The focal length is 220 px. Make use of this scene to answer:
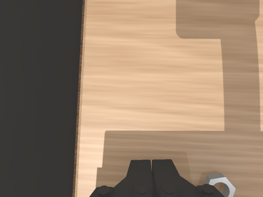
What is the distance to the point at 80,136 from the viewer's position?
0.122 metres

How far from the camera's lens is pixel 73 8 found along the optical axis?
97.1 cm

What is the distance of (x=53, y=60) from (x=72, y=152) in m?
0.466

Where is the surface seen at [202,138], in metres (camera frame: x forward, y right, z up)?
(0.117, 0.038, -0.021)

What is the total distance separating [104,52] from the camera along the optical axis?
122 millimetres

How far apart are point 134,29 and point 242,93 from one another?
0.067 metres

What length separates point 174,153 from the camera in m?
0.118

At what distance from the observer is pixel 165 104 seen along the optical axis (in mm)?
119

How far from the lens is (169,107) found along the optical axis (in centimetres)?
11.9

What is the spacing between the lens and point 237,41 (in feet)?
0.384

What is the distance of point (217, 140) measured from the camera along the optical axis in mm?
116

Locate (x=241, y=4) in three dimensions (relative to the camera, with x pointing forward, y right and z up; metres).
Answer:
(0.117, 0.059, 0.051)

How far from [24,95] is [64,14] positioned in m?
0.412

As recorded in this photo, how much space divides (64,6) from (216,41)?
34.61 inches
